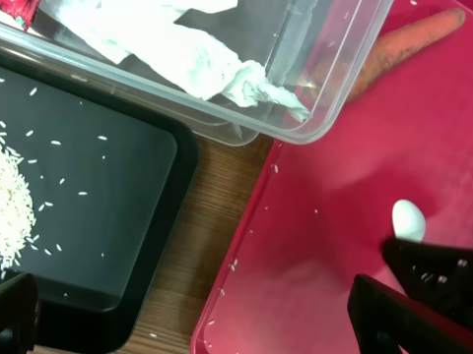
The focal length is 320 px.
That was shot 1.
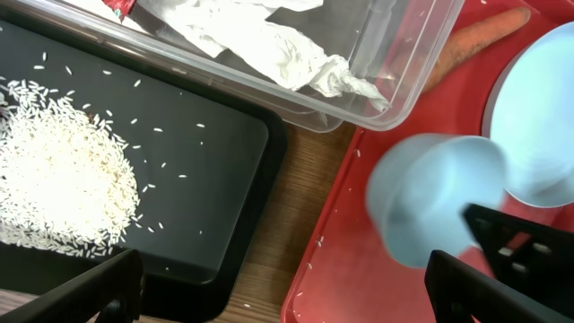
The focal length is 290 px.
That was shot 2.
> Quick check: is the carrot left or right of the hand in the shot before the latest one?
right
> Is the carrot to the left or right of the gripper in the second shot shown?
right
